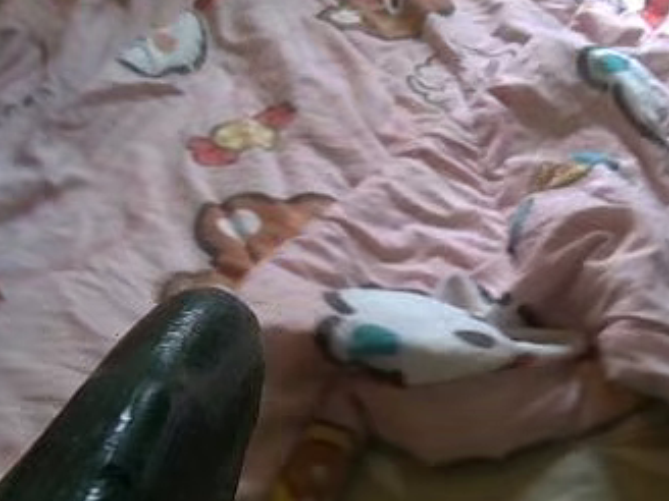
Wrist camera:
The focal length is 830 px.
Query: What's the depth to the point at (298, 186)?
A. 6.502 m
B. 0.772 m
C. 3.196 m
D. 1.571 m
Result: B
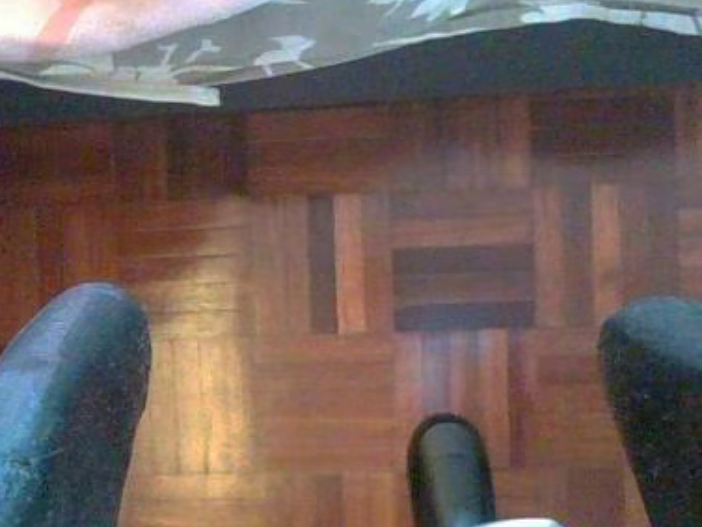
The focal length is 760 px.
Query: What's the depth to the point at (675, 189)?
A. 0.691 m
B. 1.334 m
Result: A
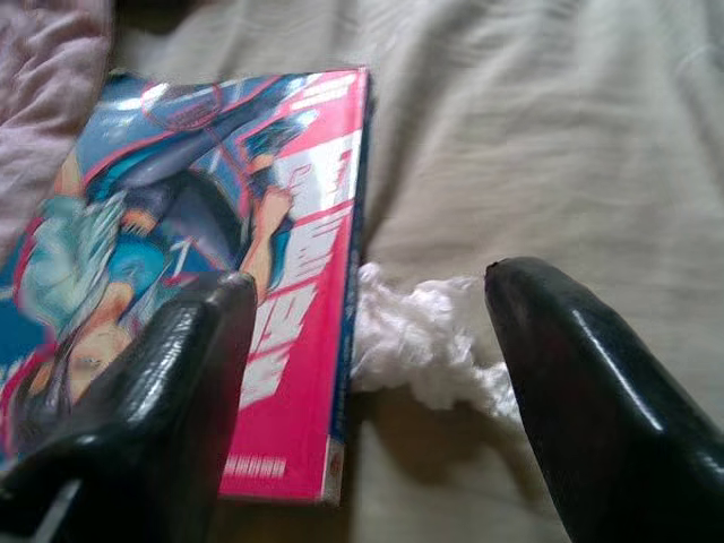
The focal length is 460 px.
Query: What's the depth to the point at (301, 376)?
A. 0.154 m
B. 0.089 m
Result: A
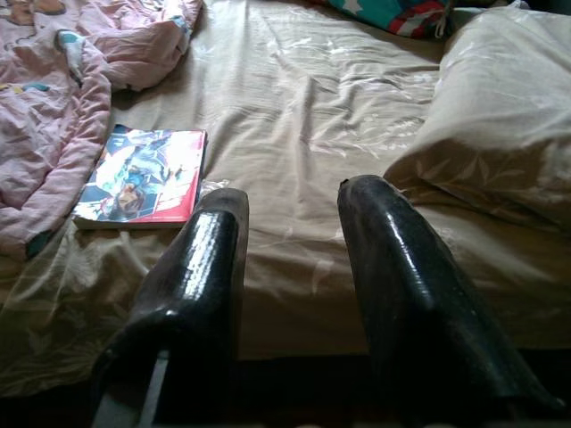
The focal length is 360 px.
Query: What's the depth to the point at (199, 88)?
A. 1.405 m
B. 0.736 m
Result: B
